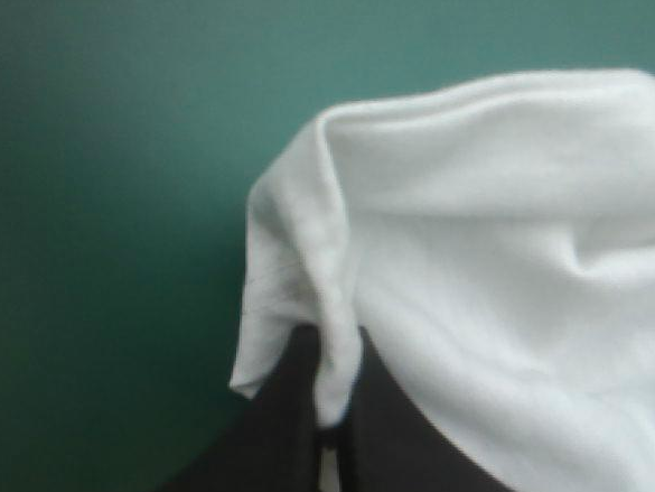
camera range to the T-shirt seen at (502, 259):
126 mm
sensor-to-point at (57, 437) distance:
120 mm
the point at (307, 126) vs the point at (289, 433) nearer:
the point at (289, 433)
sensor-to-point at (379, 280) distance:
126 mm
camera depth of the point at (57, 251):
119 mm
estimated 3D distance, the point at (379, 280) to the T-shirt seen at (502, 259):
28 mm
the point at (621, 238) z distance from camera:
128 mm
